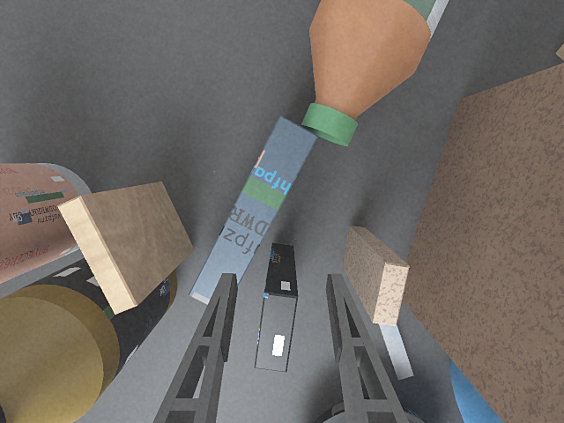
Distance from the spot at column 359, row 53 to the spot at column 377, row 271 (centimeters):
10.6
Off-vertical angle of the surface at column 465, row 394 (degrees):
9
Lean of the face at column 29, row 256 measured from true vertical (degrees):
1
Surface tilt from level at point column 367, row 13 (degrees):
13
